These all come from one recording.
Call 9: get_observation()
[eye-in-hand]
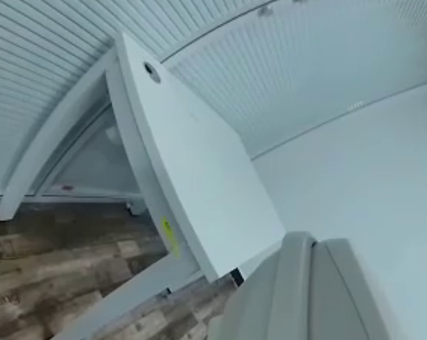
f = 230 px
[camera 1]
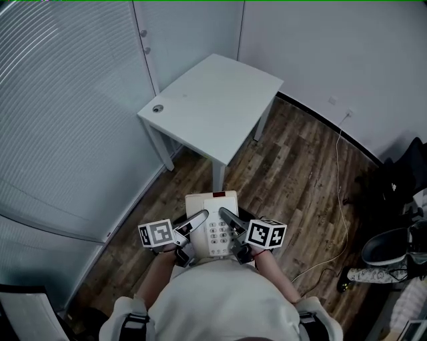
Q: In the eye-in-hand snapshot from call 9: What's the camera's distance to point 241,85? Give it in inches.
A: approximately 38.3 inches
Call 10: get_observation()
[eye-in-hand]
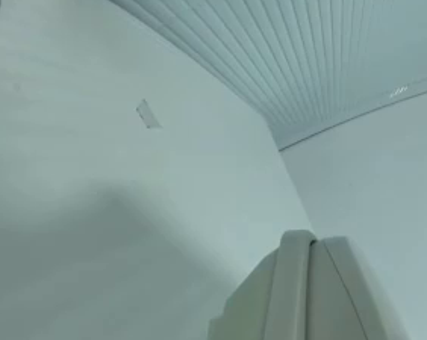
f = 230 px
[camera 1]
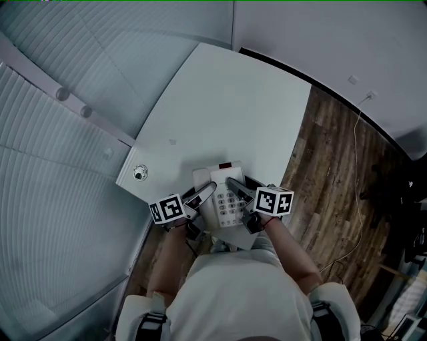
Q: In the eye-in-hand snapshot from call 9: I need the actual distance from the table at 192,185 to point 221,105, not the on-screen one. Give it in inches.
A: approximately 24.9 inches
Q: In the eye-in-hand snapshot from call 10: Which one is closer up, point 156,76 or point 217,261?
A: point 217,261
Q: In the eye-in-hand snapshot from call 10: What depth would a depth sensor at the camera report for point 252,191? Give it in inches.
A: approximately 14.5 inches
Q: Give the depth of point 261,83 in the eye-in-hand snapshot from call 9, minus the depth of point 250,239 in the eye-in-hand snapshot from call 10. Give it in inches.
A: 28.3 inches
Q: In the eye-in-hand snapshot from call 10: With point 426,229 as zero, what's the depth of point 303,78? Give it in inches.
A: approximately -7.2 inches
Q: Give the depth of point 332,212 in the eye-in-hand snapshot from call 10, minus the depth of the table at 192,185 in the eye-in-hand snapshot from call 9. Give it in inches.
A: 20.9 inches
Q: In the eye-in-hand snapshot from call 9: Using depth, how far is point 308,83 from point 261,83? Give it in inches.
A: approximately 10.7 inches
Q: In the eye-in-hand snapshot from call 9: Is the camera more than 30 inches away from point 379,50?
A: yes
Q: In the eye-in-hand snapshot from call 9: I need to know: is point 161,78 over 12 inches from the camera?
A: yes
